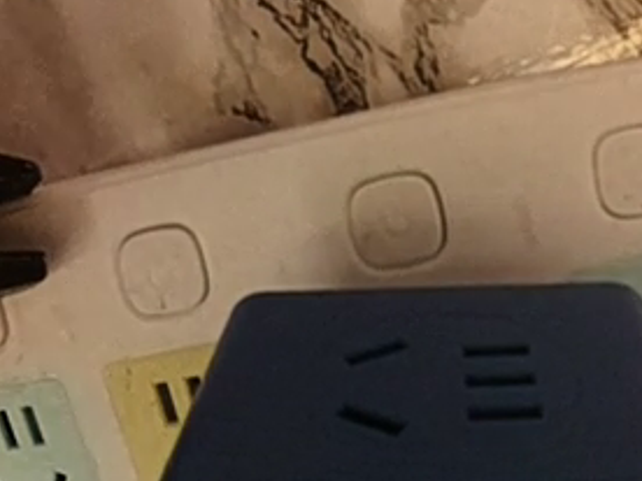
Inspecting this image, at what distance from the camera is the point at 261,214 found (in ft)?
0.44

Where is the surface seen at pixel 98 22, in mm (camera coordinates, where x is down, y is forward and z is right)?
(-45, 160, -47)

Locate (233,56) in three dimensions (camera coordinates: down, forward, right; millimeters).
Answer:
(-37, 159, -18)

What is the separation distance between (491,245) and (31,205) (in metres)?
0.08

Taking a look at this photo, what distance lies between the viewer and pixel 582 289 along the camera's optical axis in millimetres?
103

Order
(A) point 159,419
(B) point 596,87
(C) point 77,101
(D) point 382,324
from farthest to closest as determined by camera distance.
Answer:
1. (C) point 77,101
2. (A) point 159,419
3. (B) point 596,87
4. (D) point 382,324

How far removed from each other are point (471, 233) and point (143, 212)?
2.18 inches

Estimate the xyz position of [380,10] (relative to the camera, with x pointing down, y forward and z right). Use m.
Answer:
(-0.045, 0.154, 0.011)

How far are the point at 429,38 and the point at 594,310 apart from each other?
0.07 metres

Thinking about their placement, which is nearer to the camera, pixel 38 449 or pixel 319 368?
pixel 319 368

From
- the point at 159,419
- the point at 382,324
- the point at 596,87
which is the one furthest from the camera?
the point at 159,419

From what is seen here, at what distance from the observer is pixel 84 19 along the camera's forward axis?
0.526 ft

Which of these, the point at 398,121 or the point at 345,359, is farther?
the point at 398,121

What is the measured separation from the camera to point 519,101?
4.91 inches

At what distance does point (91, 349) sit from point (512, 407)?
3.39 inches

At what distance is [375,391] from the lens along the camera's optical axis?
8.7cm

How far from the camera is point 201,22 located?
0.16m

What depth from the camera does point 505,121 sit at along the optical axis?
12.6 cm

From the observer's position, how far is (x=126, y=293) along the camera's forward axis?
0.14 meters

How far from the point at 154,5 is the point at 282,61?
2.9 cm

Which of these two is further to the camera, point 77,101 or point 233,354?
point 77,101

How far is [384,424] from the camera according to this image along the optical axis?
0.267 ft

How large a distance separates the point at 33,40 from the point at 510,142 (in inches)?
4.05
